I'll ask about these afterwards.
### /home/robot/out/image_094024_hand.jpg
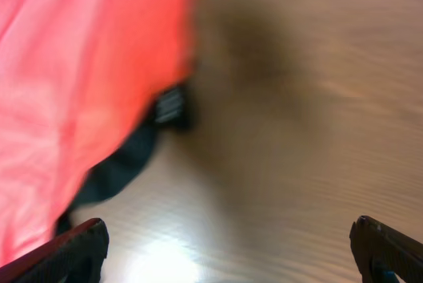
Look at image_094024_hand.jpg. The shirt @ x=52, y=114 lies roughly 19 centimeters from the fingertips.
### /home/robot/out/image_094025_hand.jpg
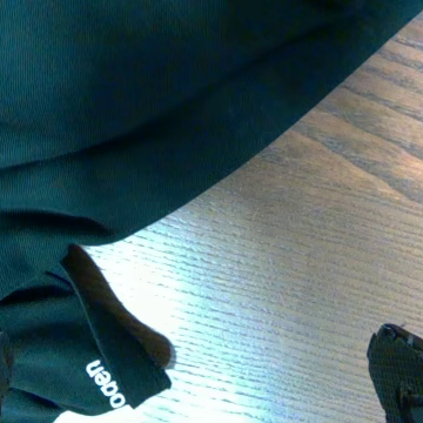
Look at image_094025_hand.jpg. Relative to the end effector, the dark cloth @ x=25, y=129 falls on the left.
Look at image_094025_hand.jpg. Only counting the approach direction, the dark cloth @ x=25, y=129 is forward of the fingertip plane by 9 centimeters.
